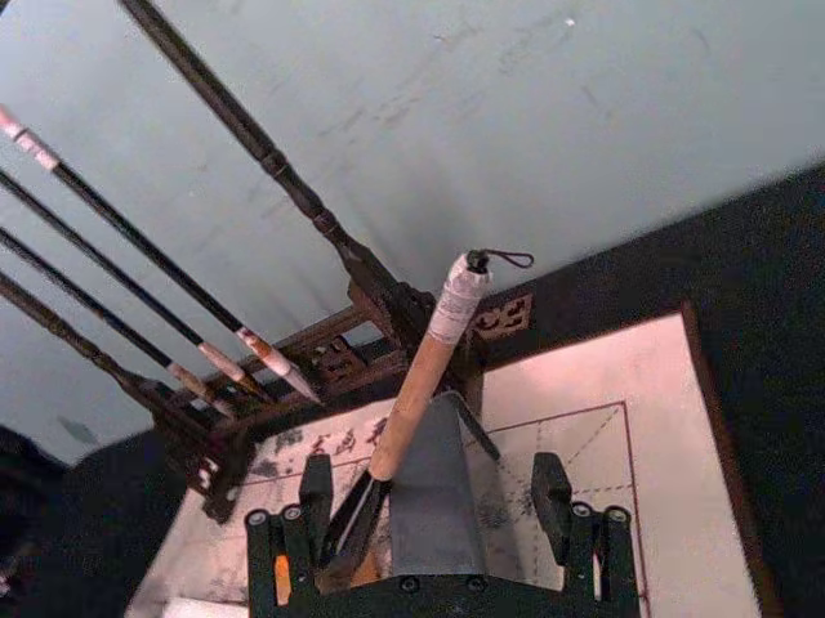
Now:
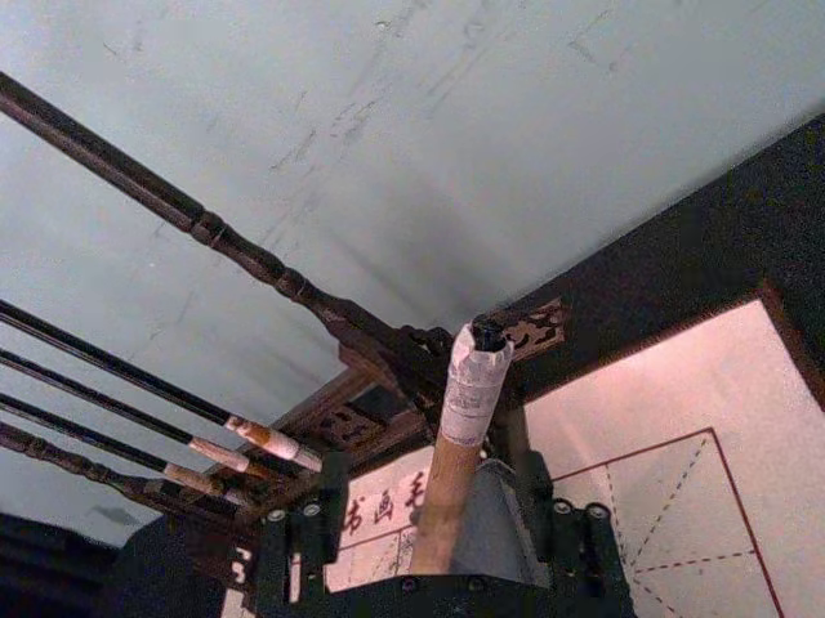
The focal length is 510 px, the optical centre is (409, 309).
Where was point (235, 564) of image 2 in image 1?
[202, 471]
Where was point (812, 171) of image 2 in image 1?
[742, 230]
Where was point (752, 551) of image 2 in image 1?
[630, 485]
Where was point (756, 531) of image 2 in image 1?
[636, 472]
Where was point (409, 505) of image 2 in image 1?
[369, 442]
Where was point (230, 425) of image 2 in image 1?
[240, 333]
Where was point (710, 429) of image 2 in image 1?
[623, 402]
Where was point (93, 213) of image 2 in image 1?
[153, 137]
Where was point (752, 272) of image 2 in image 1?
[681, 295]
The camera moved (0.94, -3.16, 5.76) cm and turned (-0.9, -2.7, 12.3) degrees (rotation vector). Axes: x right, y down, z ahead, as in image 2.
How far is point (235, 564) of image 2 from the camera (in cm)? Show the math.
In image 1: (202, 471)
Lens distortion: small
With the camera's turn undone = (202, 471) rotated by (0.9, 2.7, -12.3) degrees = (268, 497)
Parallax in y = 497 - 564 = -67 px
Pixels from centre = 497 - 309 = 188 px
Depth = (focal length · move down - pixels from centre · move ahead) / parallax = (510 · (-3.16) - 188 · 5.76) / (-67) = (-1611.6 - 1082.88) / (-67) = -2694.48 / (-67) = 40.2 cm
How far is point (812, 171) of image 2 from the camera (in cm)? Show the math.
In image 1: (742, 230)
Lens distortion: small
With the camera's turn undone = (742, 230) rotated by (0.9, 2.7, -12.3) degrees = (752, 145)
Parallax in x = 752 - 812 = -60 px
Pixels from centre = 752 - 409 = 343 px
Depth = (focal length · move right - pixels from centre · move ahead) / parallax = (510 · 0.94 - 343 · 5.76) / (-60) = (479.4 - 1975.68) / (-60) = -1496.28 / (-60) = 24.9 cm
